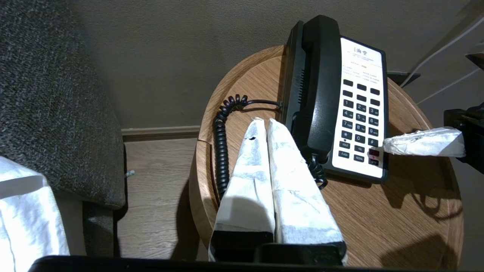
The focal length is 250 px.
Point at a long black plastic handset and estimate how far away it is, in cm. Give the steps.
Position in the image: (315, 120)
Opposite edges: (302, 86), (340, 90)
Size in the image = sqrt((340 - 302)^2 + (90 - 86)^2) = 38 px
Real size: about 4.6 cm
Distance from the camera = focal length * real size / size in the image = 250 * 4.6 / 38 = 30.3 cm
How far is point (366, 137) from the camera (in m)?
0.326
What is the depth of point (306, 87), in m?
0.313
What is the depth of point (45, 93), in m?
0.266
